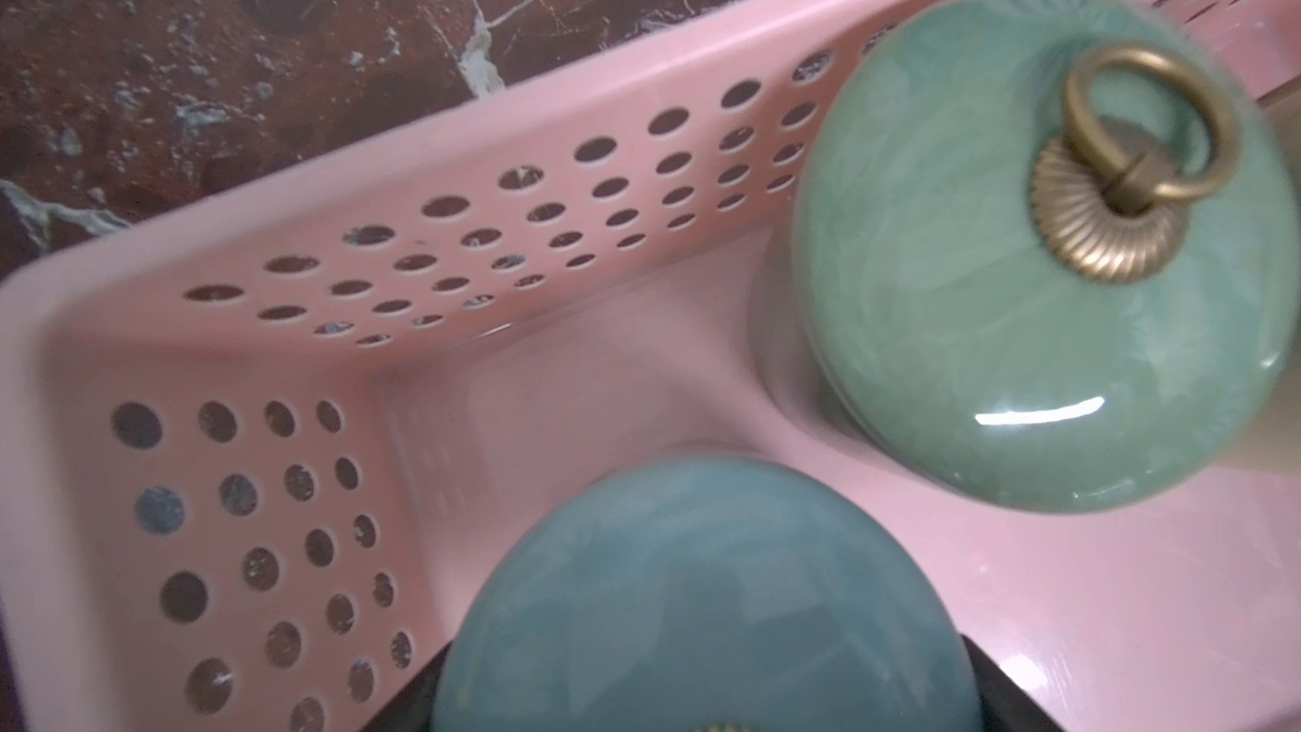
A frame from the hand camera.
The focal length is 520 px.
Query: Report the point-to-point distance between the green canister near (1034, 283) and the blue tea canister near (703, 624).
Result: 6.2 cm
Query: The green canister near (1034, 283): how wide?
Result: 7.8 cm
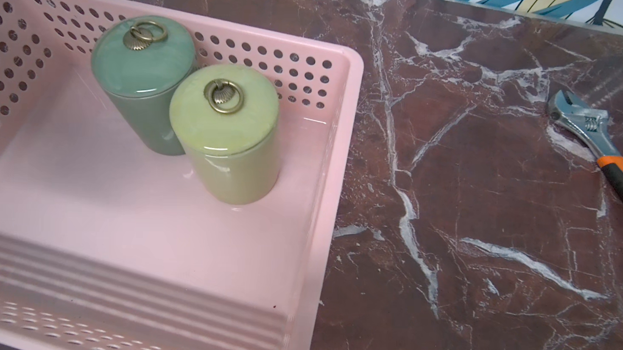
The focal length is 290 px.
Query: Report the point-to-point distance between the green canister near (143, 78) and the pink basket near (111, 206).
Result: 11.9 cm
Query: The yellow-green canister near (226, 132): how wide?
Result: 7.1 cm
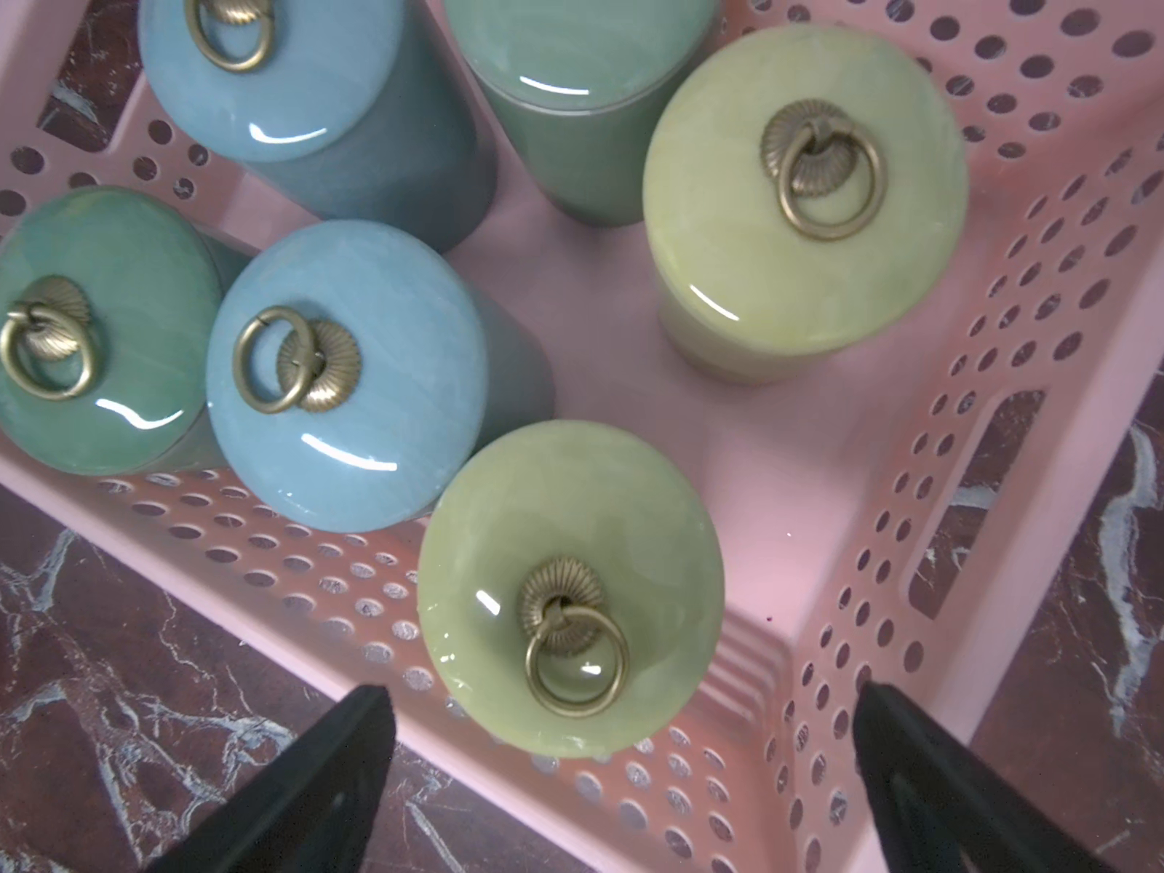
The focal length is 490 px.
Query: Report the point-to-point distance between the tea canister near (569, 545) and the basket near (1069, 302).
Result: 15.5 cm
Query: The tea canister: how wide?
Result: 7.8 cm
